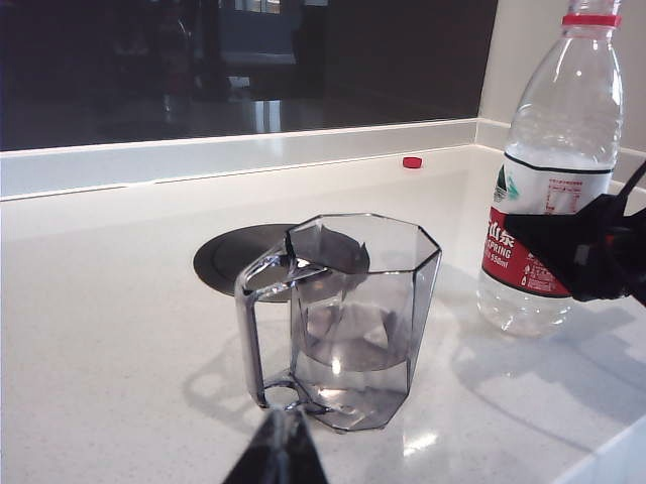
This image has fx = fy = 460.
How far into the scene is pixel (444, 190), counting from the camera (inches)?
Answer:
The camera is 27.1 inches from pixel (444, 190).
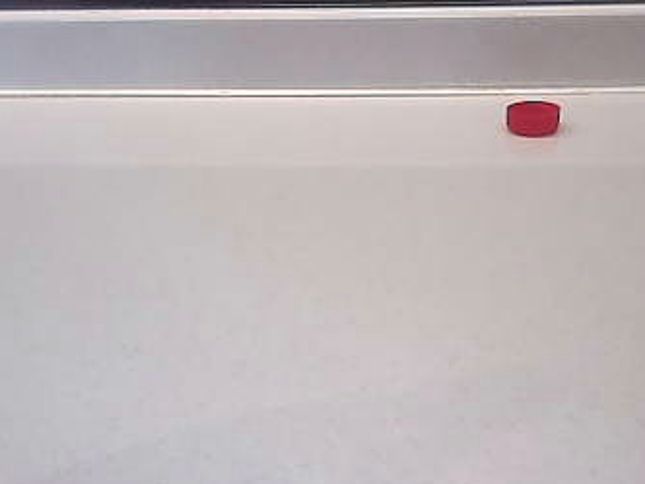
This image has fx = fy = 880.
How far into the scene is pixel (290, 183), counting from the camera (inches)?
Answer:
The camera is 19.0 inches from pixel (290, 183).
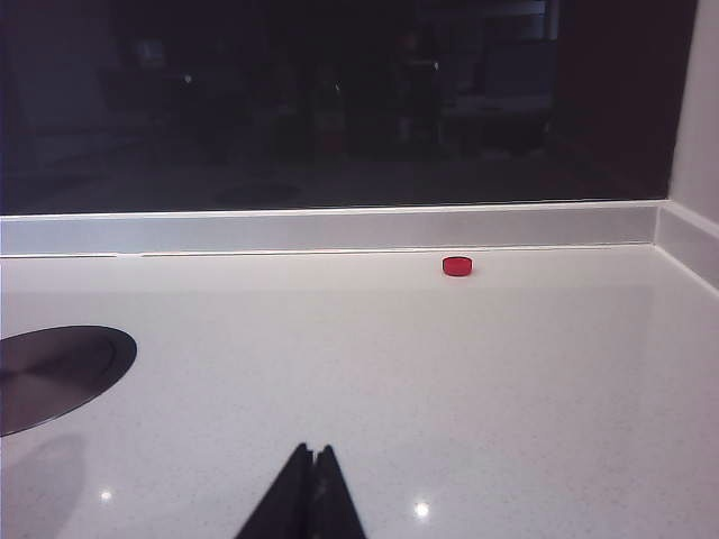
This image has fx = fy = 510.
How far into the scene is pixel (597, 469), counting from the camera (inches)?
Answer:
The camera is 11.2 inches from pixel (597, 469).
